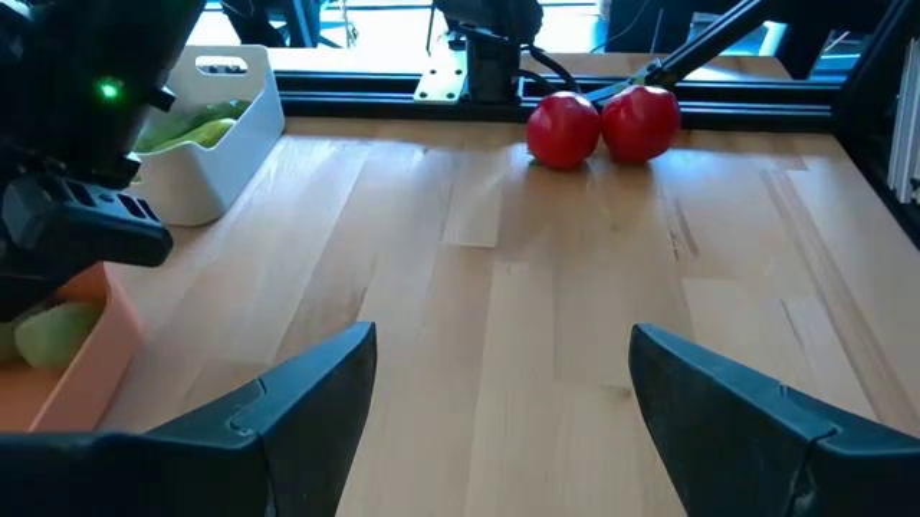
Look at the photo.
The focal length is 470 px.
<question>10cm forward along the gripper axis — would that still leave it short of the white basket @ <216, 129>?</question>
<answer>Yes.</answer>
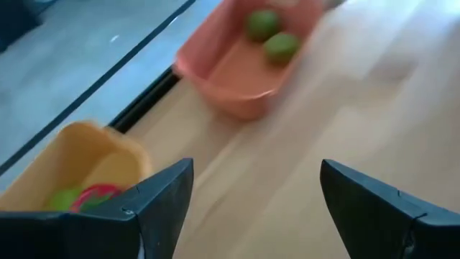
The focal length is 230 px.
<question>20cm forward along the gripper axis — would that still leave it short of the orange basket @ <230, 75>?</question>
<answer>Yes.</answer>
